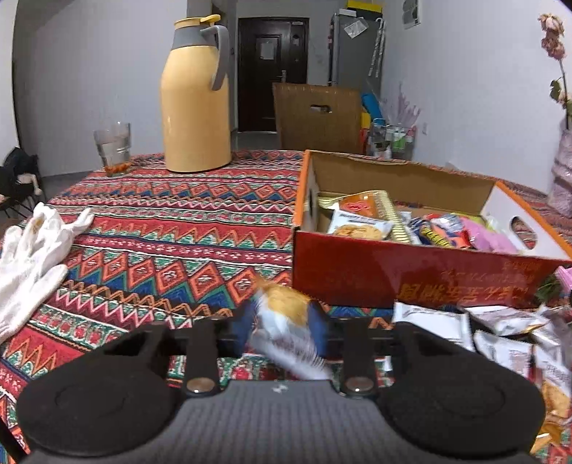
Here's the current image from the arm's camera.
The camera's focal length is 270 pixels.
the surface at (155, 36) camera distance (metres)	1.9
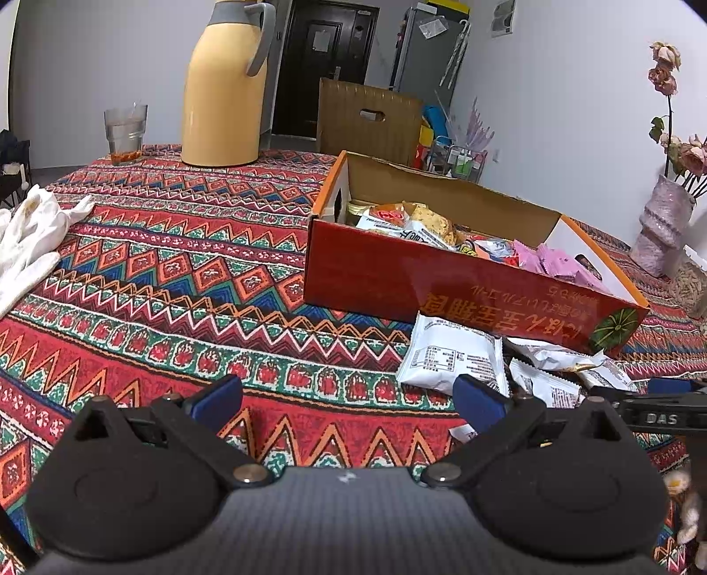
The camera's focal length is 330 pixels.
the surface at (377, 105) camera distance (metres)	1.0
